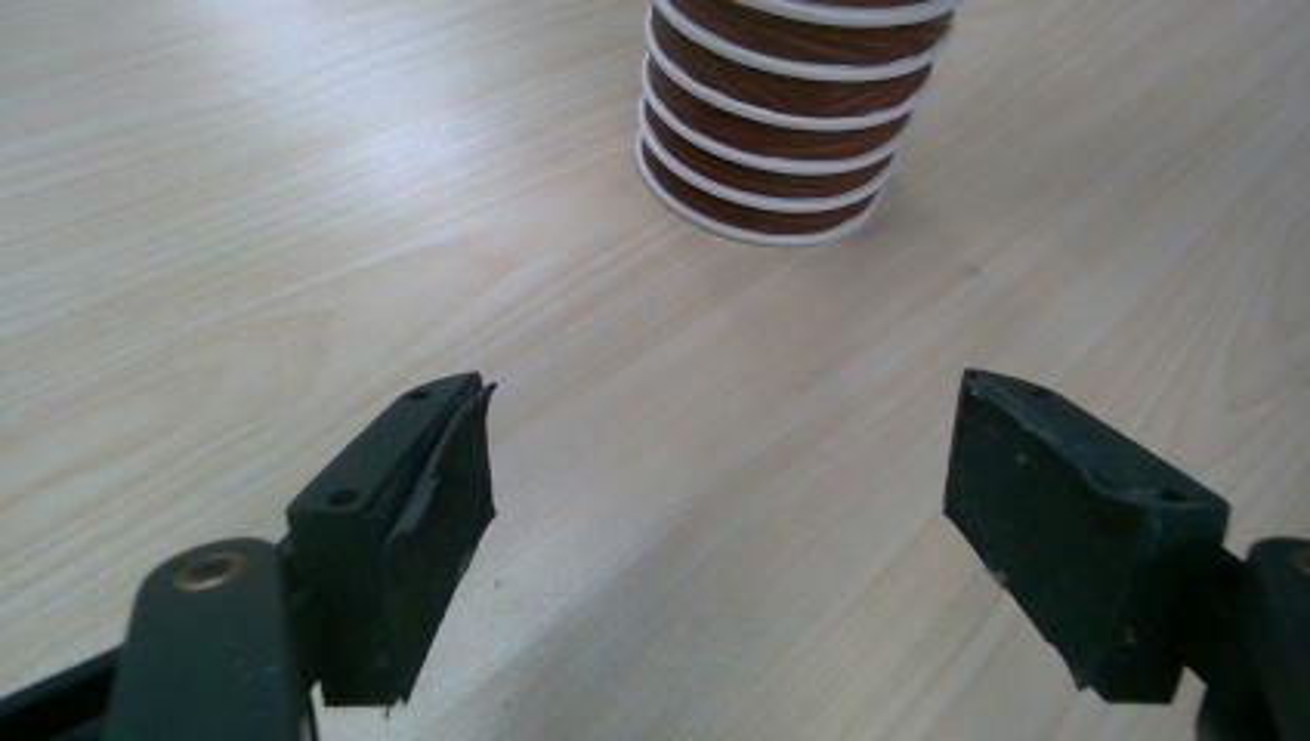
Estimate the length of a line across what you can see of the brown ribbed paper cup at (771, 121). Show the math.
Physical size ≈ 8.2 cm
Opposite edges: (641, 121), (909, 121)
Apparent size = 909 − 641 = 268 px
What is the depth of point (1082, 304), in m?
0.213
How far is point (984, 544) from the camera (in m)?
0.092
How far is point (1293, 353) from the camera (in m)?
0.208
